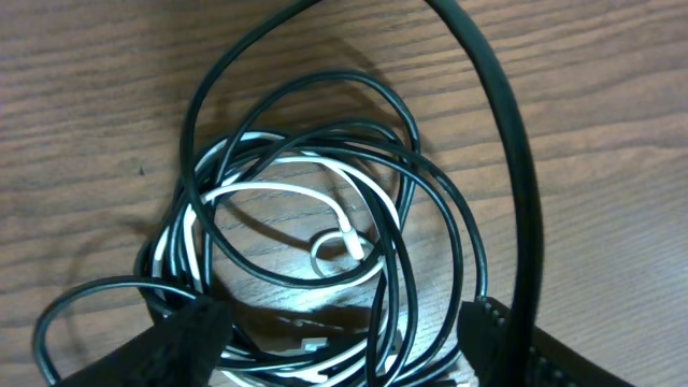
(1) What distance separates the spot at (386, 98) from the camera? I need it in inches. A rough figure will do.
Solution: Roughly 7in.
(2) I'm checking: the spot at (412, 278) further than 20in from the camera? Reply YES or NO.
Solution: NO.
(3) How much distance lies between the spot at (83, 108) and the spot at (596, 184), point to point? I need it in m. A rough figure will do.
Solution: I get 0.27m.
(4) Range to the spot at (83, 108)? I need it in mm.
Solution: I'd say 149mm.
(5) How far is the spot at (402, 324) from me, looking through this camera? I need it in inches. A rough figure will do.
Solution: That's 8in.
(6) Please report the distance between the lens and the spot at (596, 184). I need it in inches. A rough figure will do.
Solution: I'd say 8in.
